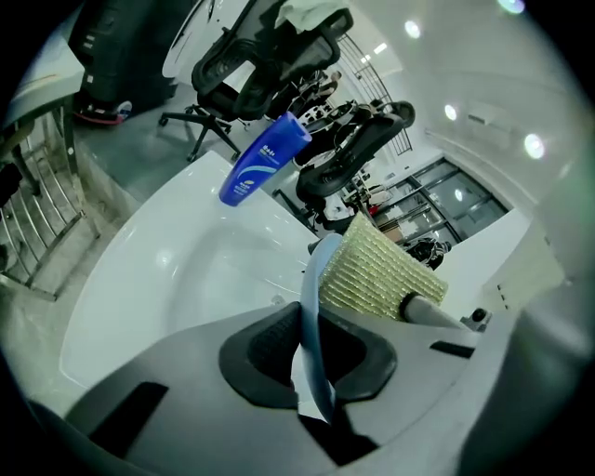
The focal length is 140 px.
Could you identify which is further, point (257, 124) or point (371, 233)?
point (257, 124)

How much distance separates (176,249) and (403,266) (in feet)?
0.83

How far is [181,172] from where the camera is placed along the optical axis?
0.18m

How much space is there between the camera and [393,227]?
394.0 cm

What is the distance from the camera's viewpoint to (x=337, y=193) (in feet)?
2.79

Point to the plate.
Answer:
[309,297]

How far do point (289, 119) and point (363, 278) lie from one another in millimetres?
190

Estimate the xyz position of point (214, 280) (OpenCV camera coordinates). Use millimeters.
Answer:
(-183, 95, 263)

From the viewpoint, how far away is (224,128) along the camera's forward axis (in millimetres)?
1006

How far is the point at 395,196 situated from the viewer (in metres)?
4.27

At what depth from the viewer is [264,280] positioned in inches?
13.70

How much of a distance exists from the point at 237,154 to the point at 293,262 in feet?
3.58

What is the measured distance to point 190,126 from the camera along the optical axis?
0.75m

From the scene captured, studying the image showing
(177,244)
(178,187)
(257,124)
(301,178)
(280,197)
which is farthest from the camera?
(257,124)

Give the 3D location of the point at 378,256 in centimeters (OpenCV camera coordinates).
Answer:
(6.5, 1.7, 10.8)

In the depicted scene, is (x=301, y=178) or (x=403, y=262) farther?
(x=301, y=178)

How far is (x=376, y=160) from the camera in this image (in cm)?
456.8

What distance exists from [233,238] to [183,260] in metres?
0.11
